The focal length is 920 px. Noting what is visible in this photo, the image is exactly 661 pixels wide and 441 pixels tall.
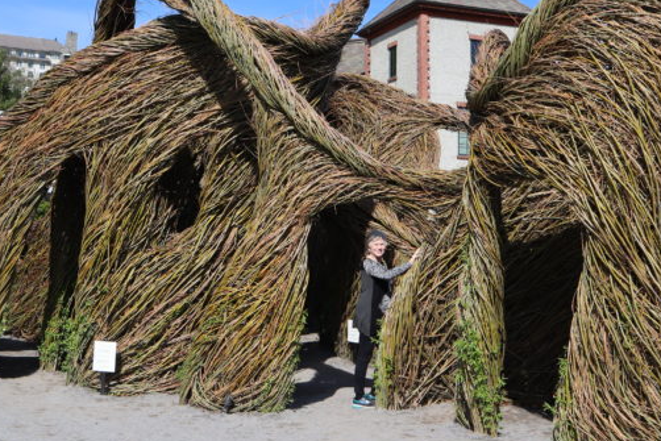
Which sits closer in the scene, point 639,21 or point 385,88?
point 639,21

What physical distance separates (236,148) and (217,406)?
2.30 metres

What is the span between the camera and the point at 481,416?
720 cm

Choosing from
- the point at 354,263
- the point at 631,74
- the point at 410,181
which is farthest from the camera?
the point at 354,263

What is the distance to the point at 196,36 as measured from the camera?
820 centimetres

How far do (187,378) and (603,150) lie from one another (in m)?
3.97

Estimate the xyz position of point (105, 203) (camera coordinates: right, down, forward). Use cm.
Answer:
(-201, -15, 813)

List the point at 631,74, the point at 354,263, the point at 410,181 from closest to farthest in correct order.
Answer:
the point at 631,74
the point at 410,181
the point at 354,263

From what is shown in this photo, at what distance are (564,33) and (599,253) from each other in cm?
149

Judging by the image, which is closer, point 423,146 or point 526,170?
point 526,170

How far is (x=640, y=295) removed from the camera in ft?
19.4

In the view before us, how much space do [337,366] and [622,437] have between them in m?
4.54

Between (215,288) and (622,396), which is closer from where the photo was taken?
(622,396)

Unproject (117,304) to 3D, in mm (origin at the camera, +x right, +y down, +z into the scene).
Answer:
(-1903, 752, 8187)

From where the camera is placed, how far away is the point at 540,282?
7.93m

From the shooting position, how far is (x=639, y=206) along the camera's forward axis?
5.91 meters

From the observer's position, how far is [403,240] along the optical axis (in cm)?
950

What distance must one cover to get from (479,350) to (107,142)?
3.72 m

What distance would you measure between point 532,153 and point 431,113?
5.38 meters

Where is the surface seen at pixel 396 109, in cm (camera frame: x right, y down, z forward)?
(84, -141, 1173)

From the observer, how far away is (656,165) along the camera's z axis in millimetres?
5909

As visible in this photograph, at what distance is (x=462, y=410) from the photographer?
735cm

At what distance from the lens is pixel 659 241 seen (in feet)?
19.4
